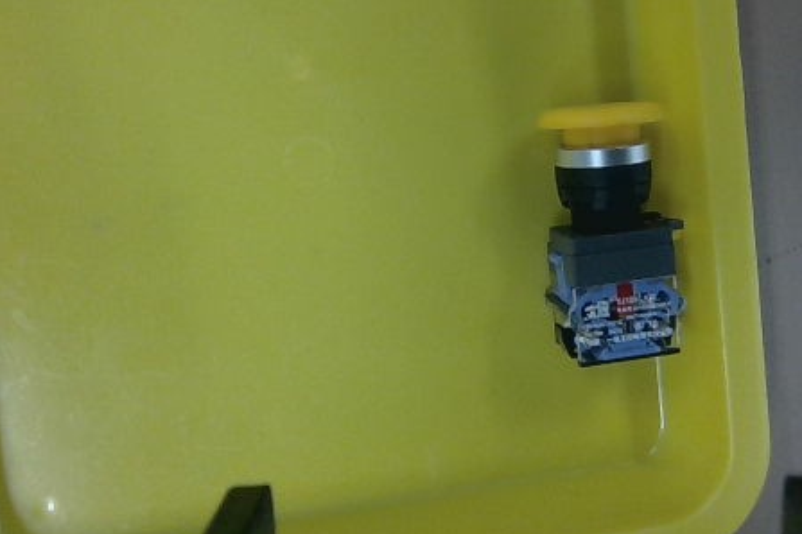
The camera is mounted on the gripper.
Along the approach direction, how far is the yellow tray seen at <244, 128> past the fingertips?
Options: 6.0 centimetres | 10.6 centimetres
10.6 centimetres
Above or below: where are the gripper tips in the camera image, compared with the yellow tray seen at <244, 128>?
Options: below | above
below
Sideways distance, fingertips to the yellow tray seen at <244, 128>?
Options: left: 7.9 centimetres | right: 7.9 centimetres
left: 7.9 centimetres
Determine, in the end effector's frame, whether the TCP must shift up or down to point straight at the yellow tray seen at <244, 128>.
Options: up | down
up
